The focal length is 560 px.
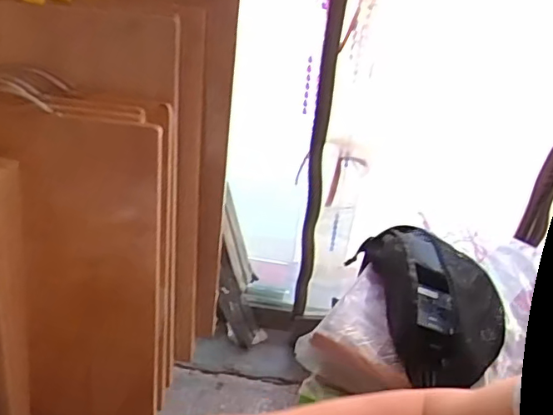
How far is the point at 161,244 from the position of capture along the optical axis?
0.739m

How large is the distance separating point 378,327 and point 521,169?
0.497 metres

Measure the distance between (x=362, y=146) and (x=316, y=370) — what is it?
1.203 feet

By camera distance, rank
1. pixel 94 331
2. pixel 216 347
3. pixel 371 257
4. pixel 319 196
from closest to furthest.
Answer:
pixel 371 257
pixel 319 196
pixel 94 331
pixel 216 347

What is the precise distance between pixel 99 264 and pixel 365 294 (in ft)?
1.571

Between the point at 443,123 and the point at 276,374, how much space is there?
0.581 metres

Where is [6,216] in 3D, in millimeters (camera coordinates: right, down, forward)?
(-310, 10, 641)

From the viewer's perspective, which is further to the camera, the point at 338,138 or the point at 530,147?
the point at 530,147

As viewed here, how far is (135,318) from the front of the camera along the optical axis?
109.4 cm

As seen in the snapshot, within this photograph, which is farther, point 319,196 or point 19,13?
point 319,196

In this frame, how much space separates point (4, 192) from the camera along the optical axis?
0.637 m

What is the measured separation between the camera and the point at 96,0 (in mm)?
708

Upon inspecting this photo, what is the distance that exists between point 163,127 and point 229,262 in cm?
43.4

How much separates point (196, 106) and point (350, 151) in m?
0.268

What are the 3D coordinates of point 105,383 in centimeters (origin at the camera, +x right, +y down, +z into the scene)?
(-33.9, 34.8, 110.5)

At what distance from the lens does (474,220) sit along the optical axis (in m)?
1.046

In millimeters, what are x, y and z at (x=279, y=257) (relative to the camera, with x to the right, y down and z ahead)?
(7, 128, 1419)

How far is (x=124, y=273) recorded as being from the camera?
1.015 metres

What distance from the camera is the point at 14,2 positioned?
0.662 metres

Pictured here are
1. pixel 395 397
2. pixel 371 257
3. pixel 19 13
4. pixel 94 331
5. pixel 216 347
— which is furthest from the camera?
pixel 216 347

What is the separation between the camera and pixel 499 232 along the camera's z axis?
1061 millimetres

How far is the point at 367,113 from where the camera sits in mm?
858
